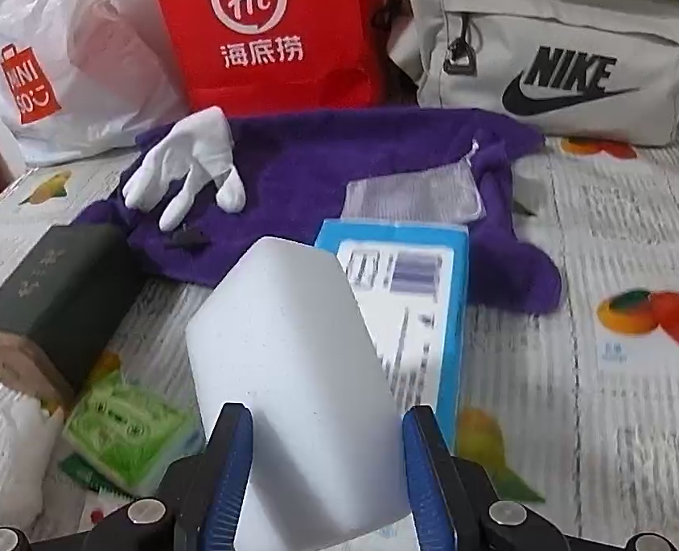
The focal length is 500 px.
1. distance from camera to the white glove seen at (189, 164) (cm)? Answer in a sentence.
Along the camera's viewing axis, the white glove seen at (189, 164) is 42.6 cm out.
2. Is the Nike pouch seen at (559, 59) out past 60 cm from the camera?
Nope.
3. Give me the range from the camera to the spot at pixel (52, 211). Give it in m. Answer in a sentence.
The estimated depth of the spot at pixel (52, 211) from the camera is 0.493 m.
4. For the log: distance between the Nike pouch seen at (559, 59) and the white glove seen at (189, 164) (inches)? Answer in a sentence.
From the Nike pouch seen at (559, 59) to the white glove seen at (189, 164) it is 14.3 in.
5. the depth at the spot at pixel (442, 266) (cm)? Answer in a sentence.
The distance from the camera to the spot at pixel (442, 266) is 26.1 cm.
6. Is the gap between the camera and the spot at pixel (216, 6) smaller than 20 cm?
Nope.
